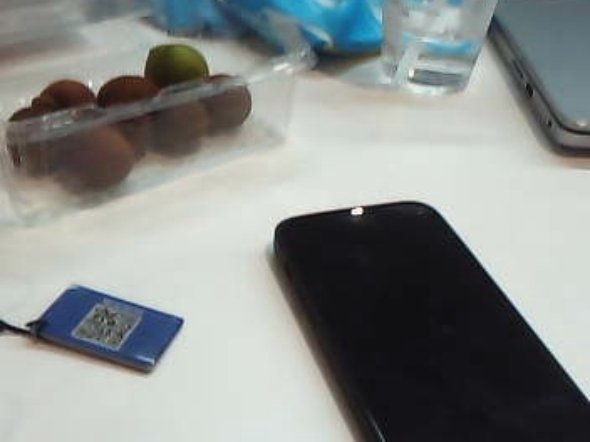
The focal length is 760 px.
(1) Tell me how far into the scene the spot at pixel column 86, row 297 sits, measured from the camera.
Solution: Approximately 0.303m.
(2) Find which of the spot at pixel column 331, row 56 and the spot at pixel column 41, row 231 lies farther from the camera.
Solution: The spot at pixel column 331, row 56.
(3) Work out how much farther the spot at pixel column 109, row 203 lies from the camera than the spot at pixel column 456, row 377 does.
Solution: Approximately 0.091m.
(4) is the camera less than 0.1m away from the spot at pixel column 488, row 426
Answer yes or no.
Solution: No.
(5) Please give distance of the spot at pixel column 274, row 256 from the spot at pixel column 86, row 297.
Solution: Approximately 0.082m.
(6) what is distance of the spot at pixel column 274, row 256 to the camera
Solution: Approximately 0.336m.
(7) What's the as-the-crow-flies distance from the spot at pixel column 109, row 203 to the spot at pixel column 41, row 231?
Solution: Approximately 0.035m.
